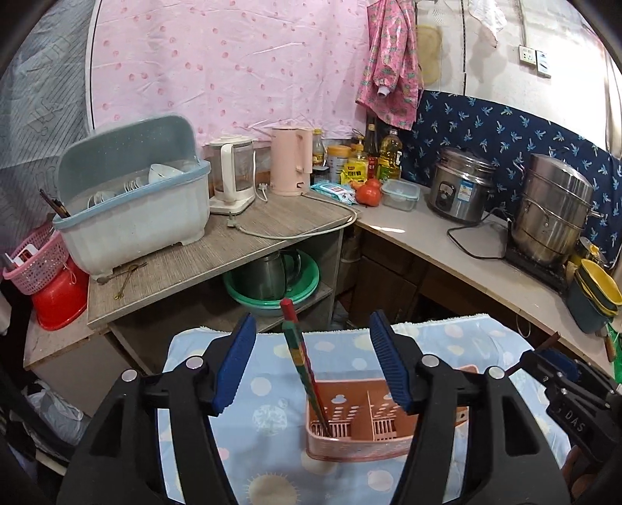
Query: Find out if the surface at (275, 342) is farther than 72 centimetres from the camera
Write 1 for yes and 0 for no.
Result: 0
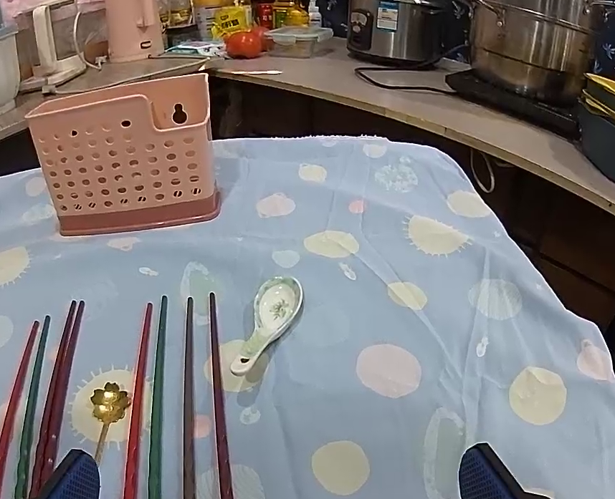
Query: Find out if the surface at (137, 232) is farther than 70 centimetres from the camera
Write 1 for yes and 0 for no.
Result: 0
